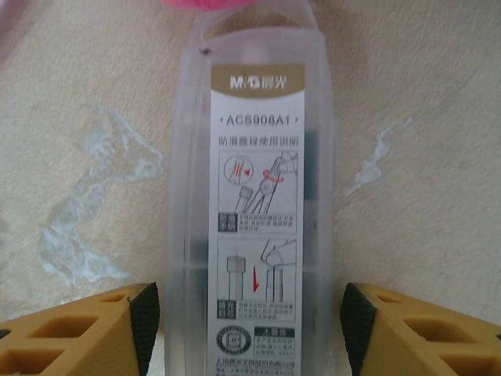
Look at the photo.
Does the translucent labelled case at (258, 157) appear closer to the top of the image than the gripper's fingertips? yes
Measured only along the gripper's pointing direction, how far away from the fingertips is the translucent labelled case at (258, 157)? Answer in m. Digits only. 0.01
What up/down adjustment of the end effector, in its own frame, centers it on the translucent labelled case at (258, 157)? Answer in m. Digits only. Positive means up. 0.04
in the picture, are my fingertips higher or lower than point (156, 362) higher
